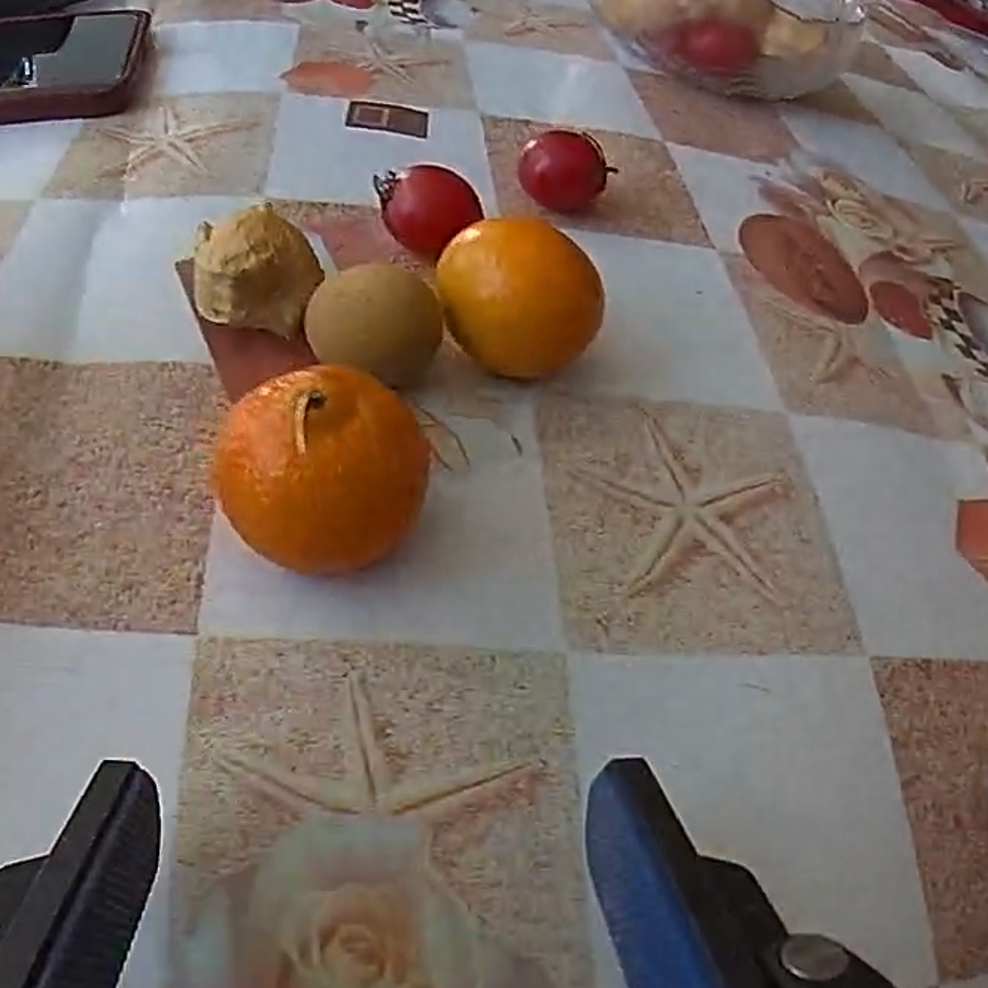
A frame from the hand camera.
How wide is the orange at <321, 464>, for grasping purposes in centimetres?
around 3.5 centimeters
